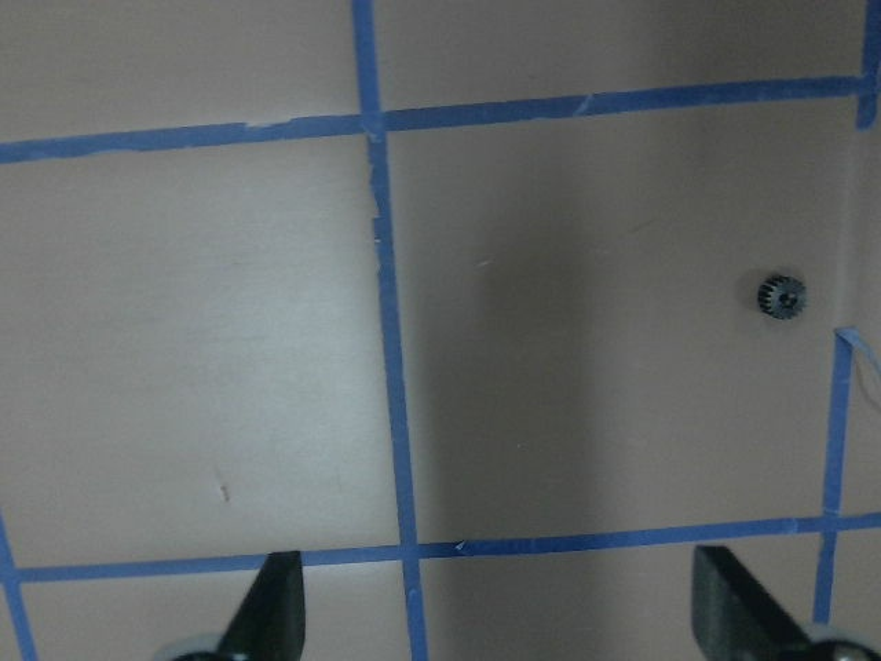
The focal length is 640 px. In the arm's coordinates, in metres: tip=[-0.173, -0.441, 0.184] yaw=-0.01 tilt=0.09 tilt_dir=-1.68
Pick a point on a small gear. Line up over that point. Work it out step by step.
Small gear: pixel (781, 292)
Where the gripper would land: (472, 367)
Gap right in the image ~ 0.162 m
Gap up in the image ~ 0.040 m
Image right, in the arm's axes = (cos(yaw), sin(yaw)) = (cos(-0.01), sin(-0.01)) = (1.000, -0.010)
Image up, in the arm's axes = (-sin(yaw), cos(yaw)) = (0.010, 1.000)
Move = gap right * image right + gap up * image up = 0.162 * (1.000, -0.010) + 0.040 * (0.010, 1.000) = (0.162, 0.038) m
New position = tip + move = (-0.173, -0.441) + (0.162, 0.038) = (-0.011, -0.403) m
Length of the move = sqrt(0.162**2 + 0.038**2) = 0.166 m
Already lined up (within 0.02 m)? 0.166 >= 0.02, so no
